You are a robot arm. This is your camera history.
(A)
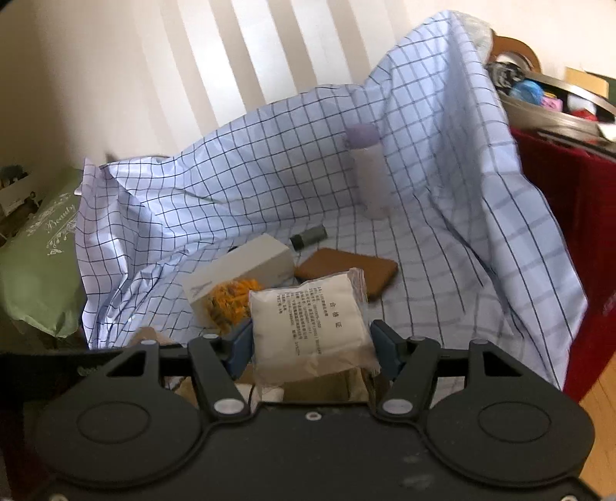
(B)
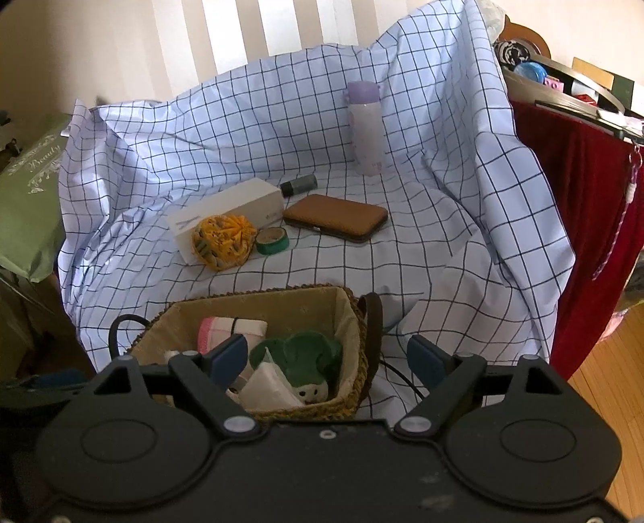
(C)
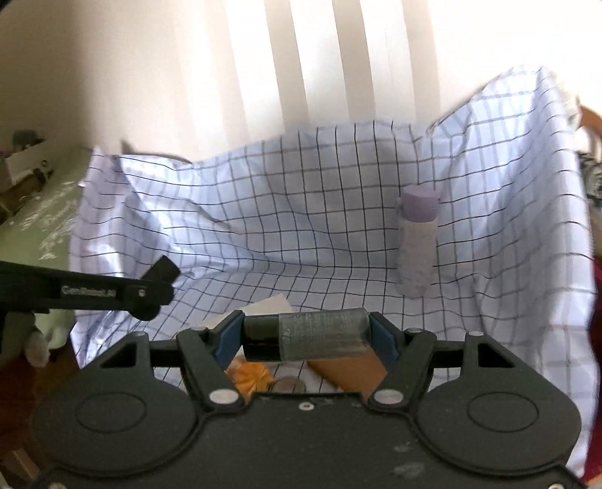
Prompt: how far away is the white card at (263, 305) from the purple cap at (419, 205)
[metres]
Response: 0.269 meters

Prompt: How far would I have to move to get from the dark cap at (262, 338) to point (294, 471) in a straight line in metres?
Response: 0.088 meters

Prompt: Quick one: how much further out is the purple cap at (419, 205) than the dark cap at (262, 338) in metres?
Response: 0.247 meters

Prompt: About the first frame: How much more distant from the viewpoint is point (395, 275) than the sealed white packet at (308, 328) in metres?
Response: 0.265 meters

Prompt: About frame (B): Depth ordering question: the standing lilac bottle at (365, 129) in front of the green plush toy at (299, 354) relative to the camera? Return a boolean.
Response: false

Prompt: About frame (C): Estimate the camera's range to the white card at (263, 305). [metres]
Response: 0.414 meters

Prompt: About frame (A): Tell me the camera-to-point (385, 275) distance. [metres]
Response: 0.378 meters

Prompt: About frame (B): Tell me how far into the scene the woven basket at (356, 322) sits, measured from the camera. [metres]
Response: 0.266 meters

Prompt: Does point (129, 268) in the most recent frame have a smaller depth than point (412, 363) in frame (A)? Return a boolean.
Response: false

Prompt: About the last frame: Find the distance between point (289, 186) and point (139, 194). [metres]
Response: 0.343 meters

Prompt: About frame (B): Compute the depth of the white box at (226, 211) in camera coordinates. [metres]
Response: 0.415 meters

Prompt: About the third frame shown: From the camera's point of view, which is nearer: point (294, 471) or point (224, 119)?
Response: point (294, 471)

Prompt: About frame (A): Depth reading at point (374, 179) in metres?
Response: 0.510 meters

